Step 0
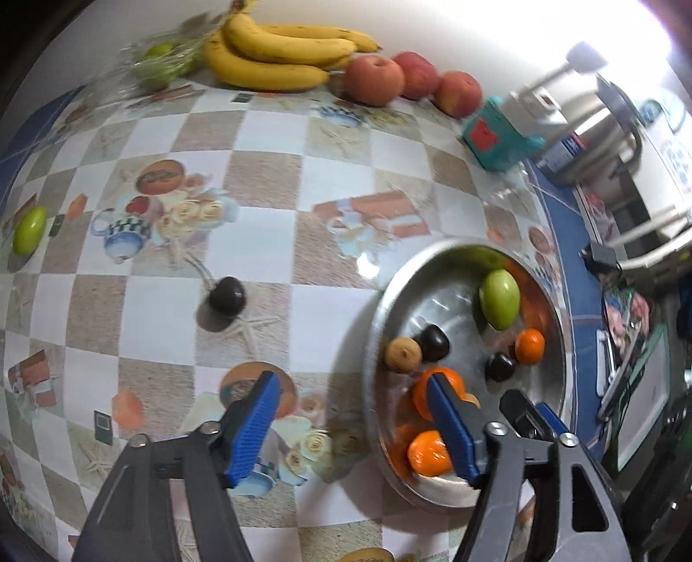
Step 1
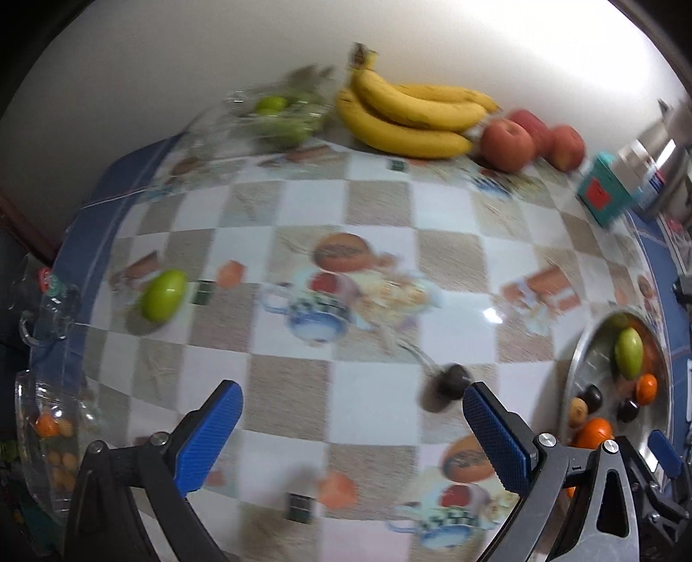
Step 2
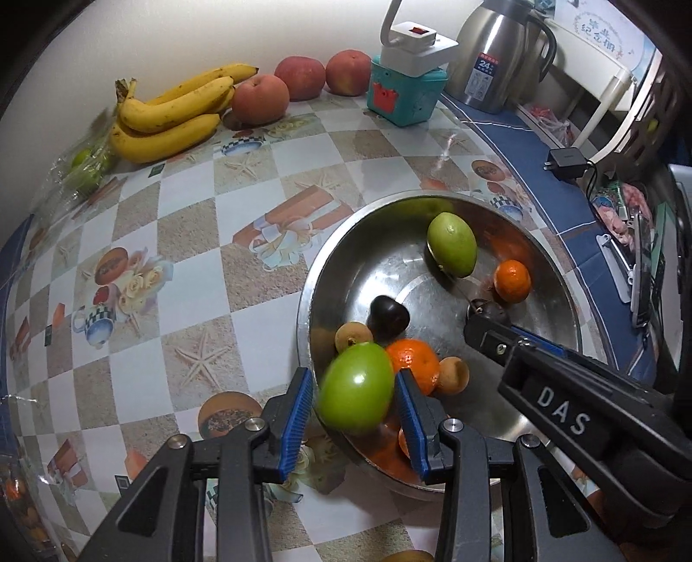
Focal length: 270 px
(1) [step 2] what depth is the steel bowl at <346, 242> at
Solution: About 7.2 inches.
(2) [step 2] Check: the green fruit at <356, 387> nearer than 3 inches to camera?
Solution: No.
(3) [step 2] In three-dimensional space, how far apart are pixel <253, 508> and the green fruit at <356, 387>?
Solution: Approximately 3.4 inches.
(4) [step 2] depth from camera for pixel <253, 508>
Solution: 1.7 inches.
